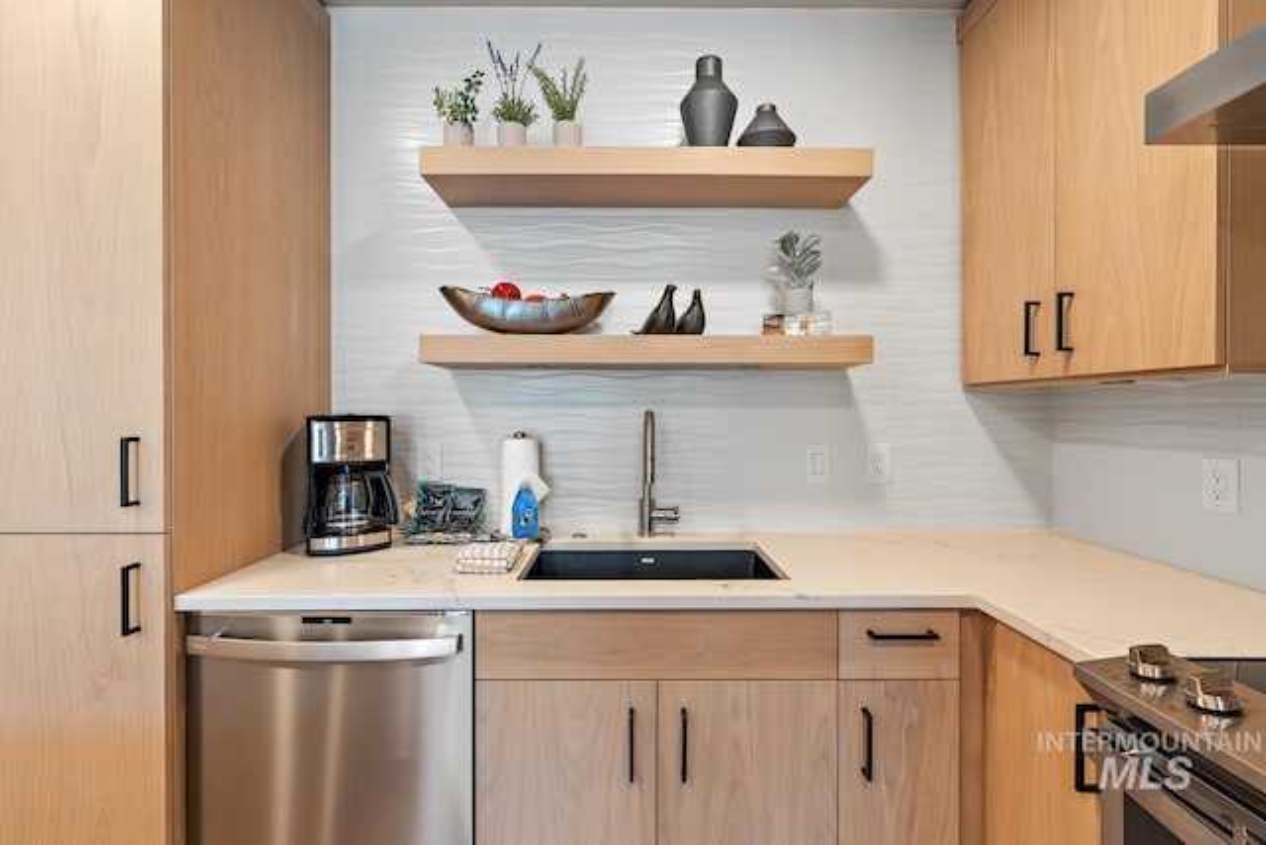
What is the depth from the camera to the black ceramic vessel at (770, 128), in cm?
191.4
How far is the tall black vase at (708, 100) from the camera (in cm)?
193.8
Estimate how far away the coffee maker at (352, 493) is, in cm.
188.5
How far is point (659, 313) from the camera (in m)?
1.942
